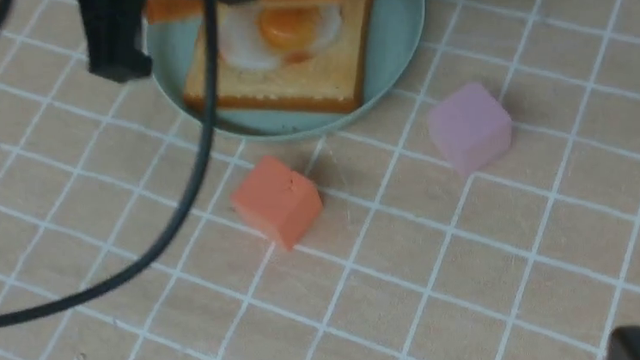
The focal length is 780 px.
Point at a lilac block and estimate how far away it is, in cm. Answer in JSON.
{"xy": [466, 119], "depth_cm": 44.4}
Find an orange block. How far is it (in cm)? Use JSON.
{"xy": [276, 197], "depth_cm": 44.1}
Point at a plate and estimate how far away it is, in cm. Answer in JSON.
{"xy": [394, 35], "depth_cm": 51.0}
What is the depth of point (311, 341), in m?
0.437
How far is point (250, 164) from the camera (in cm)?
49.3
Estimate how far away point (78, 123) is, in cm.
52.5
